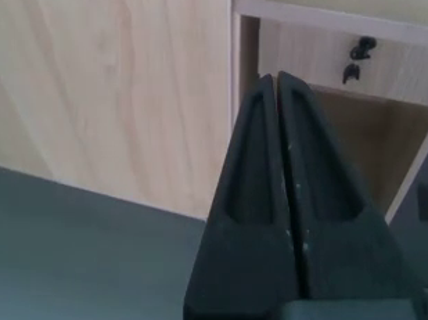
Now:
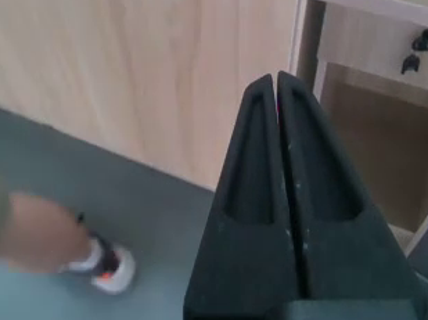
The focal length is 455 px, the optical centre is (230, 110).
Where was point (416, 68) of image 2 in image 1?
[357, 76]
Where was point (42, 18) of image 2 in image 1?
out of view
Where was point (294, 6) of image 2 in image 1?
[227, 24]
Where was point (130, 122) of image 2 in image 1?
[75, 153]
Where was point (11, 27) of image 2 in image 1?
out of view
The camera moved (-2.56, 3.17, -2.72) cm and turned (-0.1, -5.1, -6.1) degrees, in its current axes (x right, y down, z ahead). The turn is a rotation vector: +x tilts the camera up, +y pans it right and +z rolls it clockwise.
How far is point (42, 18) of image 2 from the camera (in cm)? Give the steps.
In image 1: out of view, so can't triangulate
Depth by eye ≈ 84.4 cm
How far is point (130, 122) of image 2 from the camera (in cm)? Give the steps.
In image 1: (75, 153)
Lens distortion: small
Without the rotation = (75, 153) rotated by (0.1, 5.1, 6.1) degrees = (115, 137)
Disparity in x = 115 - 130 = -15 px
Pixels from centre = 115 - 230 = -115 px
Depth = (focal length · move right - pixels from centre · move ahead) / disparity = (455 · (-2.56) - (-115) · (-2.72)) / (-15) = (-1164.8 - 312.8) / (-15) = -1477.6 / (-15) = 98.5 cm
